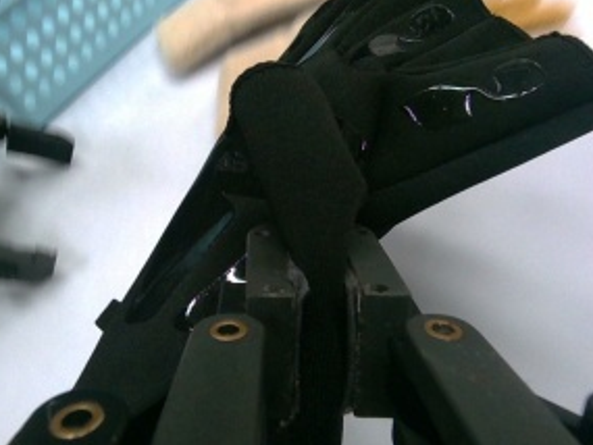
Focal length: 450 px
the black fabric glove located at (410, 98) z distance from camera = 10.6 cm.
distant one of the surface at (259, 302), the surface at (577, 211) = The surface at (577, 211).
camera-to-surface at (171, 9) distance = 40.1 cm.
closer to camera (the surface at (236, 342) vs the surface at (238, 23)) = The surface at (236, 342).
